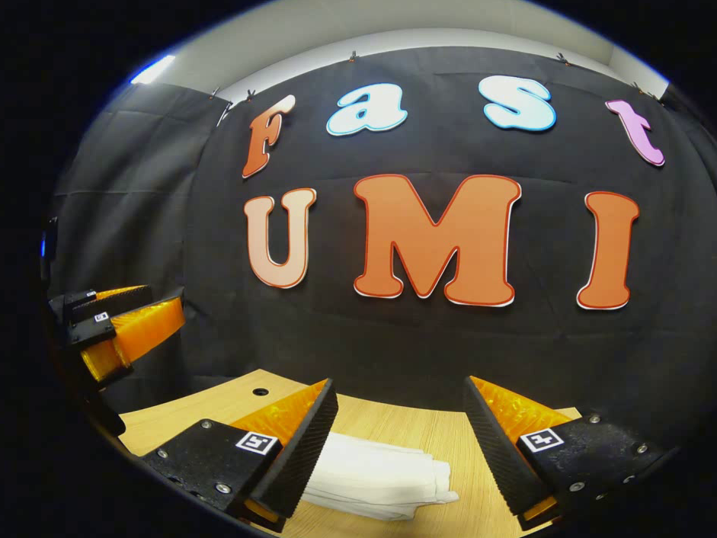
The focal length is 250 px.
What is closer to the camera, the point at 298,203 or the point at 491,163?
the point at 491,163

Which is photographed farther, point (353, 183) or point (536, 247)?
point (353, 183)

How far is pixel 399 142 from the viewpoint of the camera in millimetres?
523

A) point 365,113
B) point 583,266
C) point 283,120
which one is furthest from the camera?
point 283,120

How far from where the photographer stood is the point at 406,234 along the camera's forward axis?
529 millimetres

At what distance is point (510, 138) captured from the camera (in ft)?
1.341

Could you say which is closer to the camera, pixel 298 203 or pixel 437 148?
pixel 437 148

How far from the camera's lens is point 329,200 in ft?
1.994

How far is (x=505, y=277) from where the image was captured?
44.5cm

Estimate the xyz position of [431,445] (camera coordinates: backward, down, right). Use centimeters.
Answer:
(-41.0, 46.9, 15.0)

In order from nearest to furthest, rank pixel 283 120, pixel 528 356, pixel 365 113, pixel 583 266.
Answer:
pixel 583 266
pixel 528 356
pixel 365 113
pixel 283 120

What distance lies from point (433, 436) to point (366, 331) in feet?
1.187

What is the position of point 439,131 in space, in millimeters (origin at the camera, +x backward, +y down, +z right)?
(-480, -382, 179)

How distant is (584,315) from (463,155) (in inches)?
20.02

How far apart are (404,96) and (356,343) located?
0.783 m

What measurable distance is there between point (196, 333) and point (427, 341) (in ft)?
2.914

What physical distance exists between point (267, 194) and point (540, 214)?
74.6cm

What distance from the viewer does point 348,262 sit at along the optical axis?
0.599 meters

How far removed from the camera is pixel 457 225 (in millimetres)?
480

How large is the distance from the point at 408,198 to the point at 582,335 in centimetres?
56.2

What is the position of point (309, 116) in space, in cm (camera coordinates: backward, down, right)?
(-63.5, -55.2, -18.0)

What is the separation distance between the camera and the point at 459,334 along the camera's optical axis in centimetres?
50.3

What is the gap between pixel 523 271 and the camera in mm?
430
